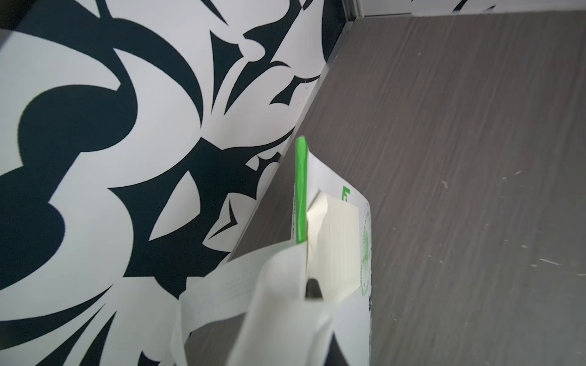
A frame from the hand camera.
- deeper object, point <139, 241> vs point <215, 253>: Point <215, 253>
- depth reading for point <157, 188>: 309 millimetres
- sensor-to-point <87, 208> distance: 253 millimetres
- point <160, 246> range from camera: 335 millimetres
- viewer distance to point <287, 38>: 423 millimetres
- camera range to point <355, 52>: 502 millimetres
